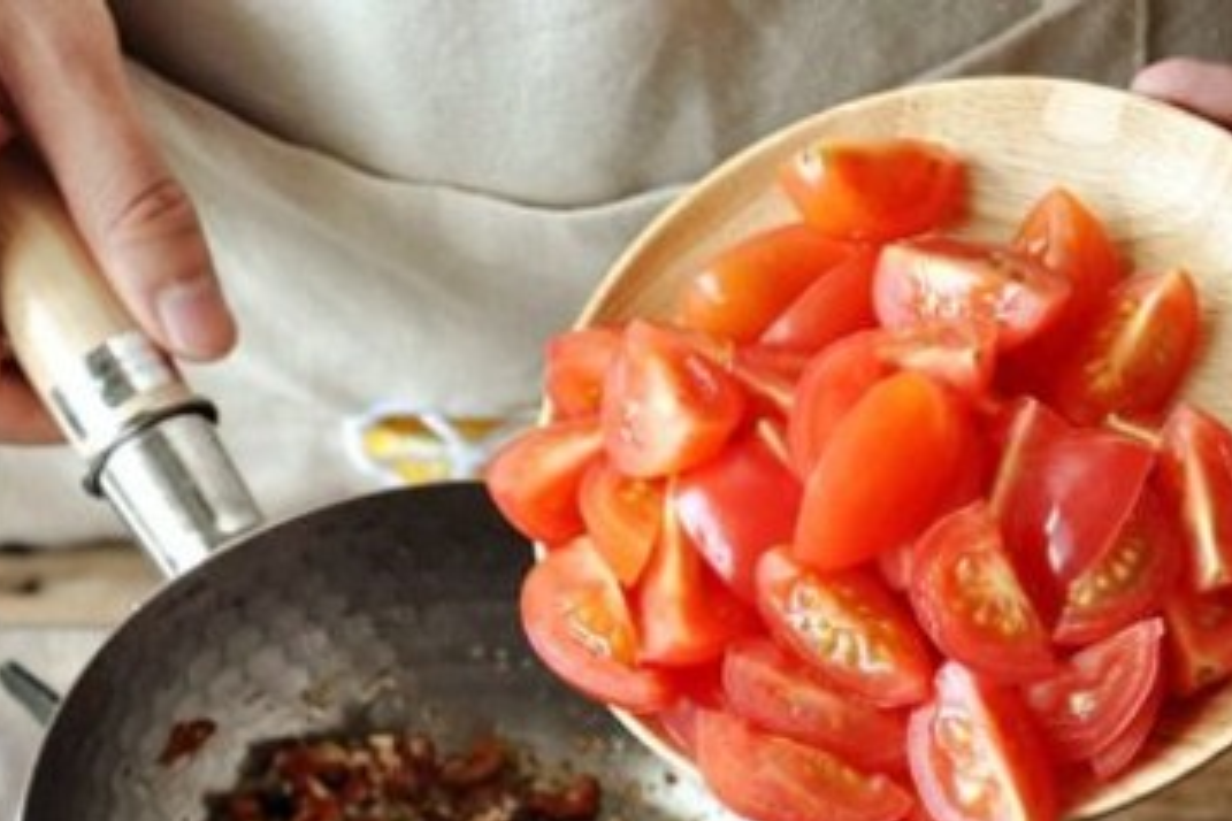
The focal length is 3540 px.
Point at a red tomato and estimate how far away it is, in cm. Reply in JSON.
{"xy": [792, 781], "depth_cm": 61.8}
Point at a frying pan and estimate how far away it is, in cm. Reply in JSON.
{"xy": [360, 670], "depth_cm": 75.4}
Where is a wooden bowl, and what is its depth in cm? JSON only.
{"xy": [1154, 222], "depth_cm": 64.9}
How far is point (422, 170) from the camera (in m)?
0.79
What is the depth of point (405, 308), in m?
0.81
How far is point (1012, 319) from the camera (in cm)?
62.5
